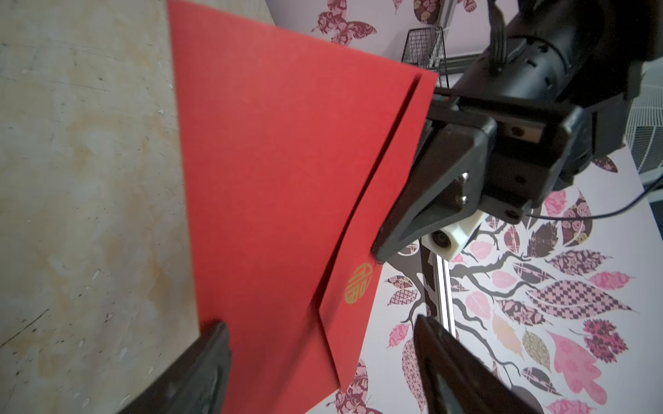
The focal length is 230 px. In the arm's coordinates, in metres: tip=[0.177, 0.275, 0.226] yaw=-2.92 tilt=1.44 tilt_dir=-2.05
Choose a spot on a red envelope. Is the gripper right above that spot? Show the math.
Red envelope: pixel (302, 114)
Spot straight below the gripper: (249, 328)
Error right in the image ≈ -0.044 m (measured in the arm's xy plane; from this camera angle, the point appears right of the landing spot)
Error up in the image ≈ 0.066 m
Image right, in the arm's axes = (cos(yaw), sin(yaw)) = (cos(-2.92), sin(-2.92)) = (-0.976, -0.220)
Image up, in the arm's axes = (-sin(yaw), cos(yaw)) = (0.220, -0.976)
Move = error right × image right + error up × image up = -0.044 × (-0.976, -0.220) + 0.066 × (0.220, -0.976) = (0.057, -0.055) m
Target = tip + move = (0.177, 0.275) + (0.057, -0.055) = (0.234, 0.220) m
Length of the move = √(0.057² + (-0.055)²) = 0.079 m
Lined up (within 0.02 m)? 0.079 ≥ 0.02, so no
